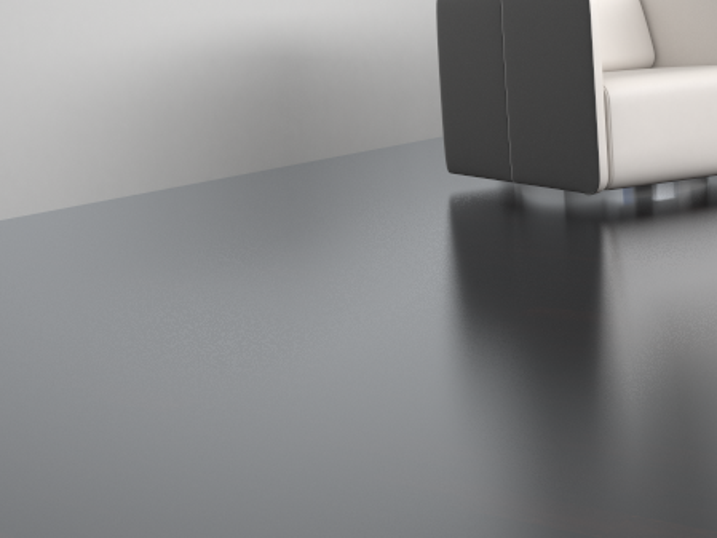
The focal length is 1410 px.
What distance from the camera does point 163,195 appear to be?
16.7 feet

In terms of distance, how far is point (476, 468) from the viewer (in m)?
1.97

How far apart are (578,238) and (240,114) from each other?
2220 millimetres

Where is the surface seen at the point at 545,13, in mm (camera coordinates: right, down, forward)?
(563, -762, 4171)

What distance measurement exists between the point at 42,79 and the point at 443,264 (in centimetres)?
197

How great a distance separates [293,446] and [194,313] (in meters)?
1.00

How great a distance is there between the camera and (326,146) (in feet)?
19.7

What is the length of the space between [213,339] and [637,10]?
101 inches

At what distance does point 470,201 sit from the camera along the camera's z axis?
14.7 feet

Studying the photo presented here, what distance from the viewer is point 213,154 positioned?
548 centimetres

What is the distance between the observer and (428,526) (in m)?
1.78

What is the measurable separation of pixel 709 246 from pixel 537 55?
1.02 meters

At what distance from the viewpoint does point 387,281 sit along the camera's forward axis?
328cm

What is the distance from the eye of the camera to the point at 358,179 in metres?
5.22

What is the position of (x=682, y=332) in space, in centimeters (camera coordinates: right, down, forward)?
(60, 11, 264)

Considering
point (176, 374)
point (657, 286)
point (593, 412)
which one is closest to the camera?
point (593, 412)

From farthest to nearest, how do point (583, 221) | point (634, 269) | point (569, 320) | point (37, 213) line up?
point (37, 213), point (583, 221), point (634, 269), point (569, 320)

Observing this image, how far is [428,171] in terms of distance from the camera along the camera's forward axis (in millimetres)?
5329

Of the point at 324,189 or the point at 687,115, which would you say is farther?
the point at 324,189

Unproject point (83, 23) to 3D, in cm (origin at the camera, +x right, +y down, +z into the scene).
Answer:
(-97, -86, 491)

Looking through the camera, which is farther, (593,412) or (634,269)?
(634,269)

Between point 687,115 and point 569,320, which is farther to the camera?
point 687,115

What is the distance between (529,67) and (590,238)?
2.66 feet
